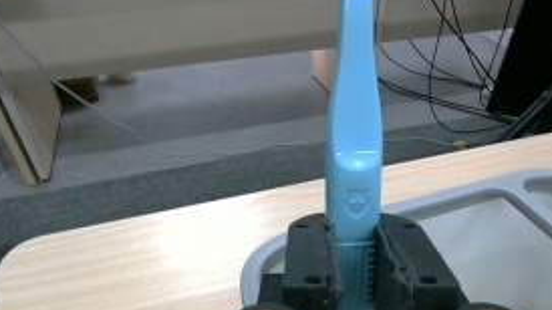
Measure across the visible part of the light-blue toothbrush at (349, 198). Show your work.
Physical size ≈ 1.2 cm
Opposite edges: (328, 198), (380, 200)
Apparent size = √((380 − 328)² + (200 − 198)²) = 52 px
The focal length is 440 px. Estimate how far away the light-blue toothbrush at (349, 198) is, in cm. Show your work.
Distance from the camera = focal length × physical size ÷ apparent size = 440 × 1.2 ÷ 52 = 10.2 cm
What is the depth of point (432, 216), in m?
0.173
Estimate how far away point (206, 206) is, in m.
0.344
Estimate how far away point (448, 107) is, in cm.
182.2
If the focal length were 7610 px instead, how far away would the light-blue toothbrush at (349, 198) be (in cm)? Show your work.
Distance from the camera = focal length × physical size ÷ apparent size = 7610 × 1.2 ÷ 52 = 175.6 cm
